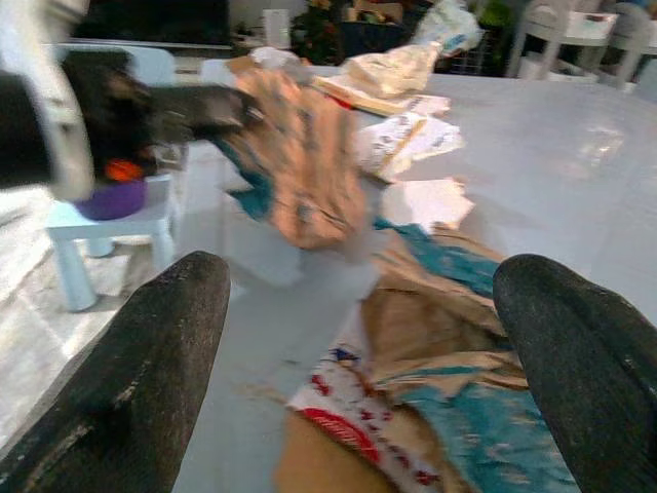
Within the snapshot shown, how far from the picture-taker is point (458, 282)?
0.651 feet

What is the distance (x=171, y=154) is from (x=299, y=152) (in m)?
0.073

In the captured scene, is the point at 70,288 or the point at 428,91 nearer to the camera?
the point at 428,91

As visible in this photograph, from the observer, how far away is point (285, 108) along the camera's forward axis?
0.250 meters

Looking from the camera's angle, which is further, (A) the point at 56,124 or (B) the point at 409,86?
(B) the point at 409,86

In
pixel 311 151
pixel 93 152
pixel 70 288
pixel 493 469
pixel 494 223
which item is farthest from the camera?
pixel 70 288

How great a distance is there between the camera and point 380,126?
35.1 centimetres

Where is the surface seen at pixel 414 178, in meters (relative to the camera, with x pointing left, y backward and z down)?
(-0.078, -0.387, -0.059)

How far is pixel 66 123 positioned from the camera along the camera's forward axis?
164mm

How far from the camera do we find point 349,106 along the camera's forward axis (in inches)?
20.19

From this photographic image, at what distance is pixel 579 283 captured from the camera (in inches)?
3.14

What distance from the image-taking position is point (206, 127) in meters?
0.230

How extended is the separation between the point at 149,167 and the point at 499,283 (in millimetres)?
182

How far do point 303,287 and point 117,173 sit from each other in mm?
114

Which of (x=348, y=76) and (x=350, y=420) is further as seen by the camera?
(x=348, y=76)

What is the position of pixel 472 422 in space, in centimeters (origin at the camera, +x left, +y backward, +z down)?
(-5.2, -15.2, 6.5)

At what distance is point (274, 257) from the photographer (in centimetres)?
26.5

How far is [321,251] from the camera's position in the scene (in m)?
0.272

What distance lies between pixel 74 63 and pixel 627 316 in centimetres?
20.6

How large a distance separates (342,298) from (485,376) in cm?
9.2

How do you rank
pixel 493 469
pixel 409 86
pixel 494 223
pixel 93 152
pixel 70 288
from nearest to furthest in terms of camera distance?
pixel 493 469, pixel 93 152, pixel 494 223, pixel 409 86, pixel 70 288

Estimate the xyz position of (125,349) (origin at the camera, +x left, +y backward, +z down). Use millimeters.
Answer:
(30, -61, 16)

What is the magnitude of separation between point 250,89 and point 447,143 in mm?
157
